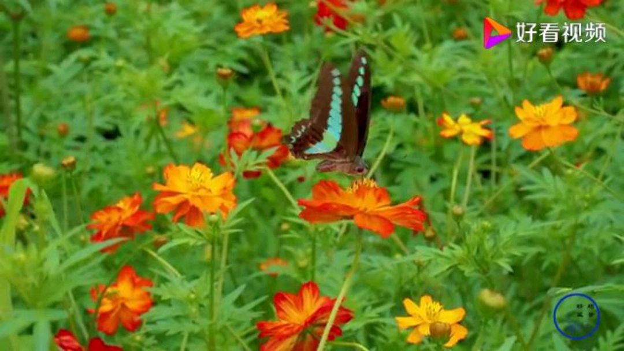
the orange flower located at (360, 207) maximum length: 52 millimetres.
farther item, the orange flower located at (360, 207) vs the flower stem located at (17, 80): The flower stem.
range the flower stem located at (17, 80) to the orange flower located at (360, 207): 395 millimetres.
